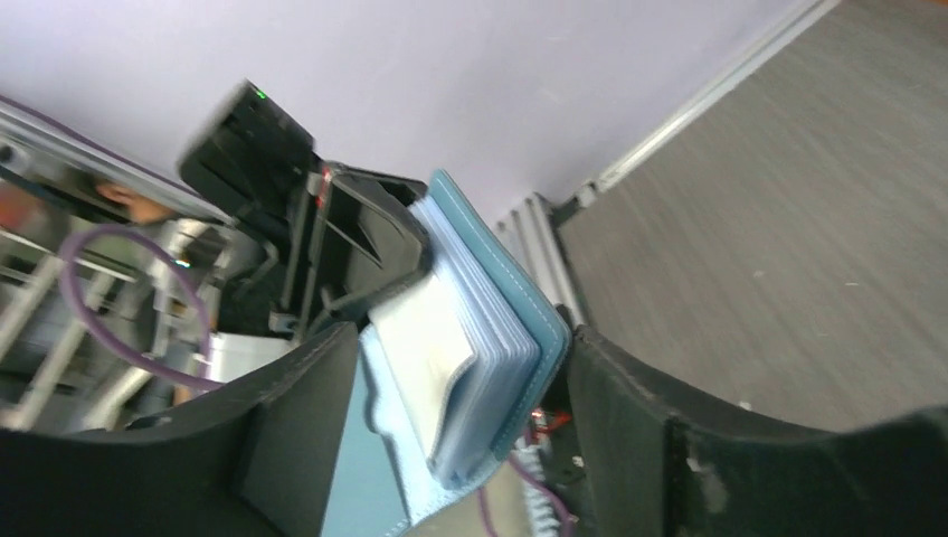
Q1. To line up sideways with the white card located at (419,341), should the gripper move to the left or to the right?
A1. Left.

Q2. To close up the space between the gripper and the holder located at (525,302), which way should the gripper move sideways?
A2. Right.

